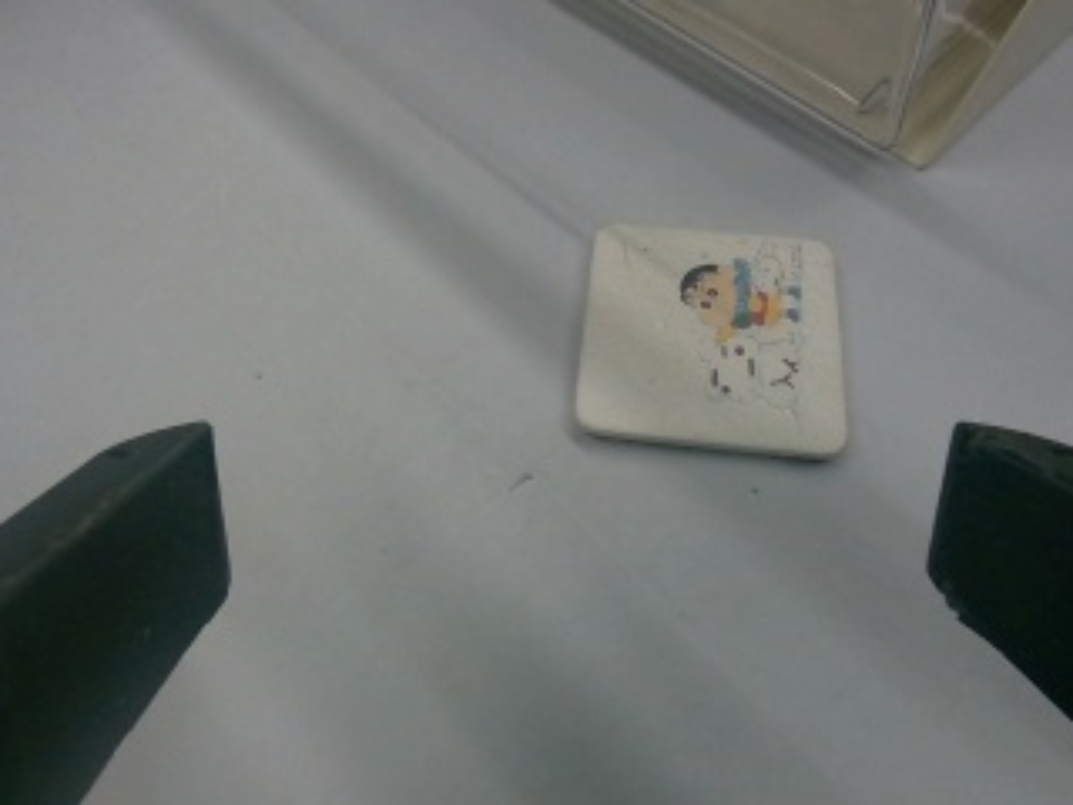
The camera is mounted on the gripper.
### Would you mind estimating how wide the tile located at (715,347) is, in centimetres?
around 5.9 cm

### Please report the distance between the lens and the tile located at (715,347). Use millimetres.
around 165 mm

